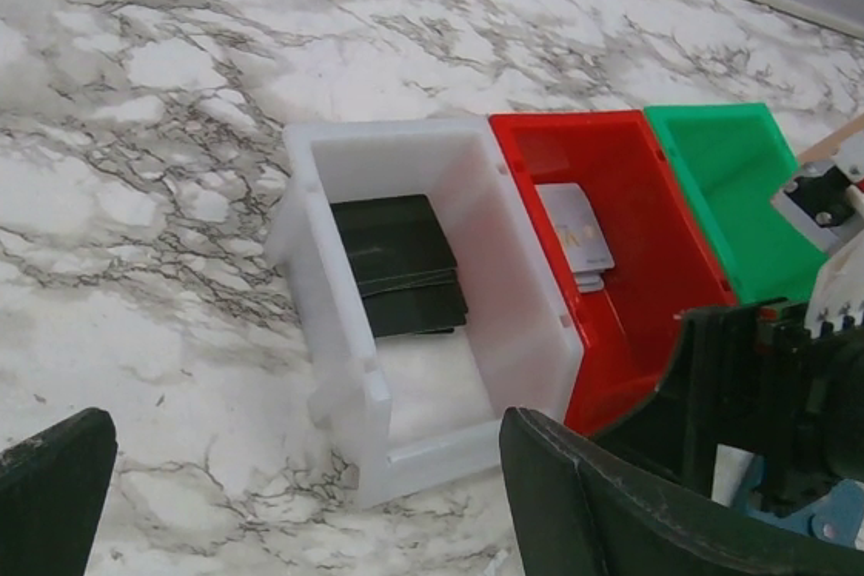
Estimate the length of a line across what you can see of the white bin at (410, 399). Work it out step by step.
Real size ≈ 19.2 cm
Edge pixels: (361, 123), (477, 471)
Size in pixels = √((477 − 361)² + (471 − 123)²) = 367 px
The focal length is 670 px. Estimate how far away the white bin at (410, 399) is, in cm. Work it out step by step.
Distance from the camera = focal length × real size / size in pixels = 670 × 19.2 / 367 = 35.1 cm
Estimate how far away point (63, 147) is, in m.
0.362
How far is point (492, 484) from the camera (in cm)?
37.6
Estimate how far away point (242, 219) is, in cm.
38.3
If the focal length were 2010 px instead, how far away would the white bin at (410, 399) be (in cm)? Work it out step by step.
Distance from the camera = focal length × real size / size in pixels = 2010 × 19.2 / 367 = 105.2 cm
